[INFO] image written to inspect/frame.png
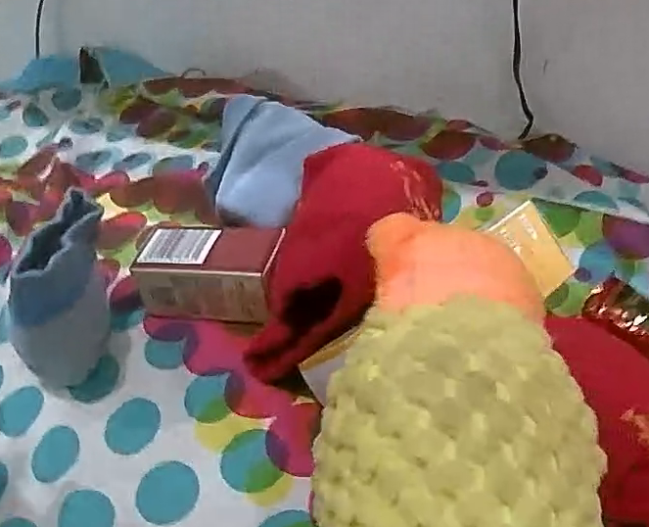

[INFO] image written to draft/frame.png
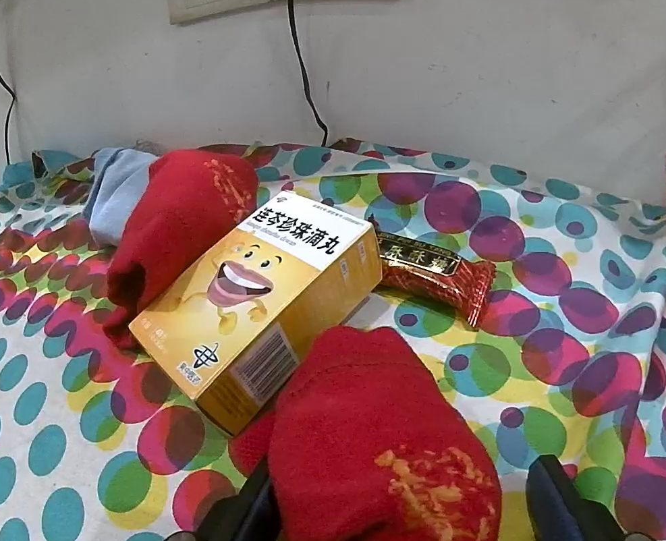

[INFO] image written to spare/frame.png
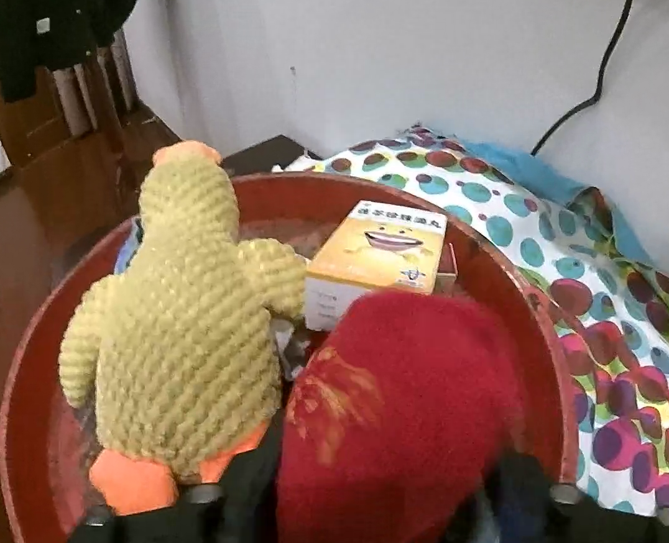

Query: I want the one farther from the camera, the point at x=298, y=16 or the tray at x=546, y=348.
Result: the point at x=298, y=16
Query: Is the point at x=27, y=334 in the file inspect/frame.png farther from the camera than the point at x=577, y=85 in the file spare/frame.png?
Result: no
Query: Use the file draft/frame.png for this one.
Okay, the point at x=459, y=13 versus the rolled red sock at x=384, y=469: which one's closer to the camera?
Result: the rolled red sock at x=384, y=469
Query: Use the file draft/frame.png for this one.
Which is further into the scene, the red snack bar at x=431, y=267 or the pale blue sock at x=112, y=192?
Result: the pale blue sock
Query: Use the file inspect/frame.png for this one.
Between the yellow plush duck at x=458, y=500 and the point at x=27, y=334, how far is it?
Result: 7.2in
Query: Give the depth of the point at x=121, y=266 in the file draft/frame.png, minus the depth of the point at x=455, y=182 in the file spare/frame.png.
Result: -6.0in
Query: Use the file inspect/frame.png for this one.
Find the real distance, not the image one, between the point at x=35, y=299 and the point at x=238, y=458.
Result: 3.7in
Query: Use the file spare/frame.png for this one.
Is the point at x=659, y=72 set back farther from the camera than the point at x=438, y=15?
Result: no
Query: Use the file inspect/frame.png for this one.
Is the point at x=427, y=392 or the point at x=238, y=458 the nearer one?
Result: the point at x=427, y=392
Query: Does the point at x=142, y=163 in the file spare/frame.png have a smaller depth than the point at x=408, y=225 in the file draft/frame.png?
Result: no
